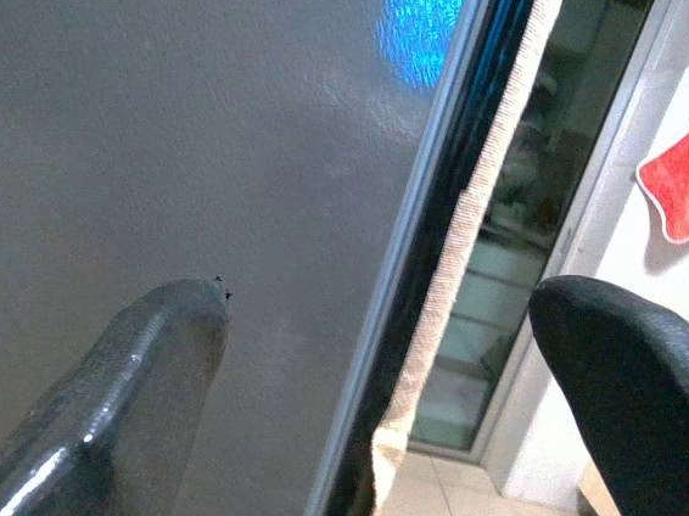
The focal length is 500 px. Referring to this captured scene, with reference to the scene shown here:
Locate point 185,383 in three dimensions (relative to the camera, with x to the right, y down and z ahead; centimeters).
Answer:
(-2.5, 1.9, 7.7)

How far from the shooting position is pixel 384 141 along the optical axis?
0.789 feet

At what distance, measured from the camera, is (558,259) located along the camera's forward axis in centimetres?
136.2

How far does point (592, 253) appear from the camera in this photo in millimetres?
1280

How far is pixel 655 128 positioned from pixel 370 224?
1.220 meters

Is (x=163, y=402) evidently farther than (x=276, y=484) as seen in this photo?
No

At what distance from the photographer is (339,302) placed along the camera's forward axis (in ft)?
0.860

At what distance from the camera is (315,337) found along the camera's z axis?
267 millimetres

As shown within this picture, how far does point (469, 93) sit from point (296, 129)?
0.085m

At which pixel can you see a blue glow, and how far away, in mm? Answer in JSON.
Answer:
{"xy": [421, 13], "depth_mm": 225}

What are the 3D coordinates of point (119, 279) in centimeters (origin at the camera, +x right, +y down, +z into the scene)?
(-11.3, 1.1, 25.0)

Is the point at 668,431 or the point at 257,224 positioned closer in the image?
the point at 668,431

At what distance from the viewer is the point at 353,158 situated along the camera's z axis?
242 millimetres

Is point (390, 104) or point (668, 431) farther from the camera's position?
point (390, 104)

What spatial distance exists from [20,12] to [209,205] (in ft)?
0.376

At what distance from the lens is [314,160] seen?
0.240m

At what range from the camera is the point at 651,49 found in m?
1.204

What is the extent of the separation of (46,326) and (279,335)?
0.118 m
